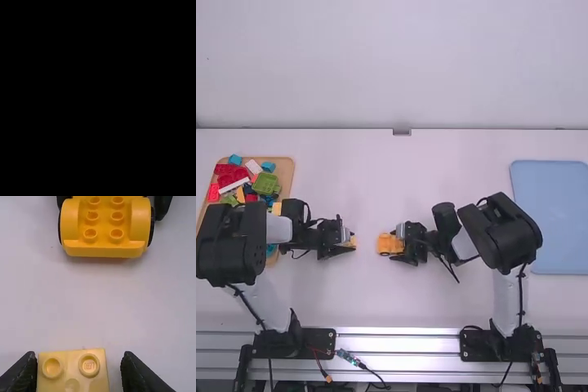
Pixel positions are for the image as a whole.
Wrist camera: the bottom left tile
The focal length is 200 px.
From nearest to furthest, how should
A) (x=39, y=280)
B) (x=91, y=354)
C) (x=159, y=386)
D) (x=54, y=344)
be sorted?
1. (x=159, y=386)
2. (x=91, y=354)
3. (x=54, y=344)
4. (x=39, y=280)

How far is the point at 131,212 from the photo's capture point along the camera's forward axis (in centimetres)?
12.2

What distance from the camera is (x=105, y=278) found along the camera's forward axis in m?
0.136

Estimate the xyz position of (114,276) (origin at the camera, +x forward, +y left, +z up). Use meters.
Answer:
(0.137, -0.011, 0.012)

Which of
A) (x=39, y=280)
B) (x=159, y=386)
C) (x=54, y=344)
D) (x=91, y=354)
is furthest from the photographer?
(x=39, y=280)

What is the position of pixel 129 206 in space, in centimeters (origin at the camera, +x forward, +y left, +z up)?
(12.8, -2.0, 5.6)

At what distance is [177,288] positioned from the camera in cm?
13.2

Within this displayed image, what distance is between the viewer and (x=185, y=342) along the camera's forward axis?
11.6 centimetres

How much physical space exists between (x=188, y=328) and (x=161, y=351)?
0.071 feet

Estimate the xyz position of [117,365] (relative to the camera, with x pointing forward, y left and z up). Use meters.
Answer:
(0.110, -0.010, -0.039)

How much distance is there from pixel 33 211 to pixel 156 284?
0.402 feet

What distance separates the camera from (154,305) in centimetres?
12.7

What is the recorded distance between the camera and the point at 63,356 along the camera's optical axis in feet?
0.297

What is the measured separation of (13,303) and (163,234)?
0.121m

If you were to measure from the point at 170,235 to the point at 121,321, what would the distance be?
7.9cm

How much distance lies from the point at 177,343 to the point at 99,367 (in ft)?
0.167

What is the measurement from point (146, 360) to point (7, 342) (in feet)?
0.268

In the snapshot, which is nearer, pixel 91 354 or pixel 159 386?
pixel 159 386

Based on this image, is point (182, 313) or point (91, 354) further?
point (182, 313)

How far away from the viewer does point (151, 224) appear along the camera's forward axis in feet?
0.400

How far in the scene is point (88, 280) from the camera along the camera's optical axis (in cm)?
13.6

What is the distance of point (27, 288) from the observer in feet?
0.437

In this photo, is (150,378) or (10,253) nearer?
(150,378)
